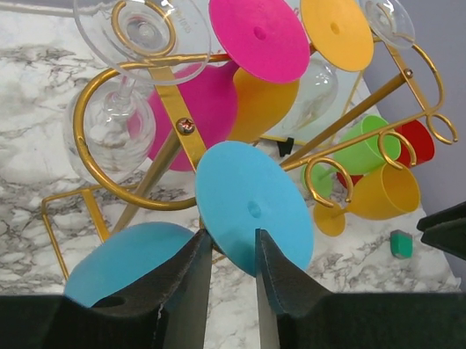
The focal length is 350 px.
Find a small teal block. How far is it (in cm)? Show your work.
Location: (401, 240)
Opposite edges: (401, 230), (401, 258)
Span in pixels = 258 - 230 = 28 px
Real span ≈ 5.5 cm
Distance = focal length * real span / span in pixels = 350 * 5.5 / 28 = 68.8 cm
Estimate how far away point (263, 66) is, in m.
0.211
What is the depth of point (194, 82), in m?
0.267
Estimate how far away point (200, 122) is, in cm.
27.9
